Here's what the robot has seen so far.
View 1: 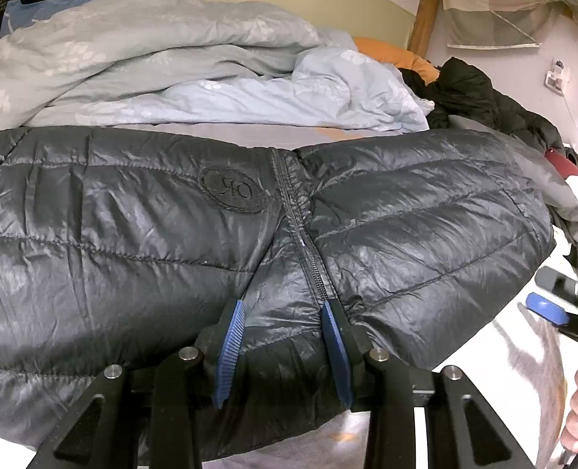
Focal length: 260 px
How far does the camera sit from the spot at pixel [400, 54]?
0.801 m
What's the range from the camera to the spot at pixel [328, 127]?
0.453 m
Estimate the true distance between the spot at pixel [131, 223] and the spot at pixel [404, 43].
1.443 m
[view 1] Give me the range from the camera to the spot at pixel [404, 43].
0.939 m
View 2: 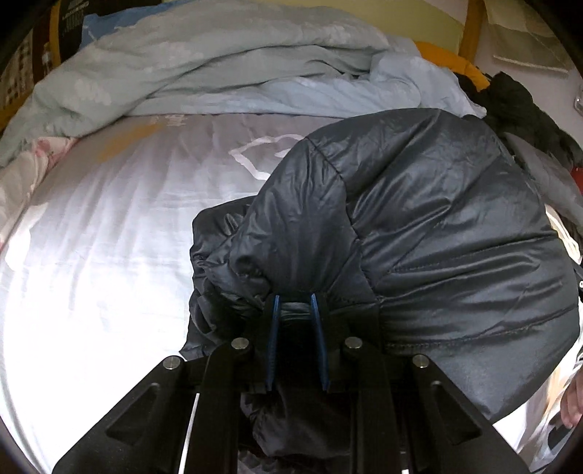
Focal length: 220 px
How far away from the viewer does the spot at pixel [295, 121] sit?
0.330 m
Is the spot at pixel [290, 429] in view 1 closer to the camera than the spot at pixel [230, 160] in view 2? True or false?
True
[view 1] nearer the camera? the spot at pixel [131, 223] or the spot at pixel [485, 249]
The spot at pixel [131, 223]
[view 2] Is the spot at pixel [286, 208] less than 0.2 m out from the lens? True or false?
True
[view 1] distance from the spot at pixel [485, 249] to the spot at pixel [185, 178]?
0.191 m
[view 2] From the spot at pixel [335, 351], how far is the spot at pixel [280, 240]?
0.068 m
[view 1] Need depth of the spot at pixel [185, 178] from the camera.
0.131 m
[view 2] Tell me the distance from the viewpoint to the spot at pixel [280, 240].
0.123 m
